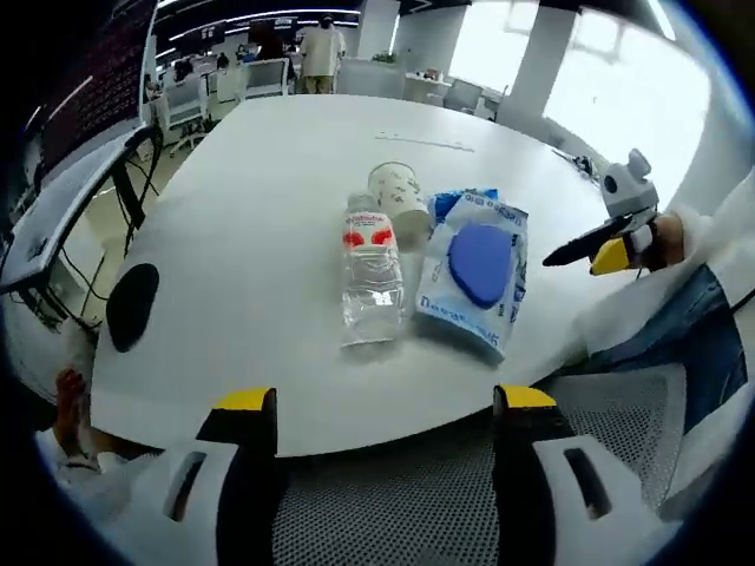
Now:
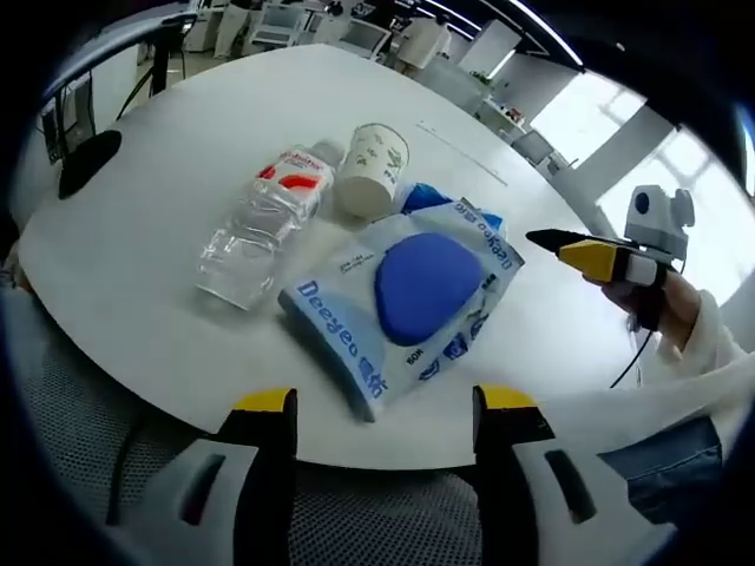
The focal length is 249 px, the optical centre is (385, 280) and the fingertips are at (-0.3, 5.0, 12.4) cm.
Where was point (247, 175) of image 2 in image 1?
[315, 247]
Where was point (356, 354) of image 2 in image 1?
[473, 326]
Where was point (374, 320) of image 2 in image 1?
[468, 301]
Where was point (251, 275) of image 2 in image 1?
[391, 313]
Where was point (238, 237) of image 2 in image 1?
[376, 292]
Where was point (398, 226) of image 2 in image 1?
[444, 233]
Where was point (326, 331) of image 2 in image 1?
[454, 321]
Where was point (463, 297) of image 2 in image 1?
[507, 258]
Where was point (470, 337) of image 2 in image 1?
[523, 282]
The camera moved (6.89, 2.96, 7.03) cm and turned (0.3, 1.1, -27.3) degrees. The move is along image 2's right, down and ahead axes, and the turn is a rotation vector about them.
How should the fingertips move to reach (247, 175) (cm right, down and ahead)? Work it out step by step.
Match in image 1: (315, 247)
Lens distortion: too large to triangulate
Depth by eye: about 20.1 cm
Right of the camera: about -13.5 cm
Down from the camera: about -10.3 cm
Offset = (right, down, depth) - fingertips = (-13.5, -10.3, 20.1) - (-0.3, 5.0, 12.4) = (-13.2, -15.3, 7.7) cm
Between the fingers? no
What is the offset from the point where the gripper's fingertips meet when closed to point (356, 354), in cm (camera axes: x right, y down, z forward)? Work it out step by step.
Match in image 1: (473, 326)
Lens distortion: too large to triangulate
Depth by eye: about 15.4 cm
Right of the camera: about -1.9 cm
Down from the camera: about 4.8 cm
Offset = (right, down, depth) - fingertips = (-1.9, 4.8, 15.4) - (-0.3, 5.0, 12.4) = (-1.6, -0.2, 3.0) cm
Between the fingers? no
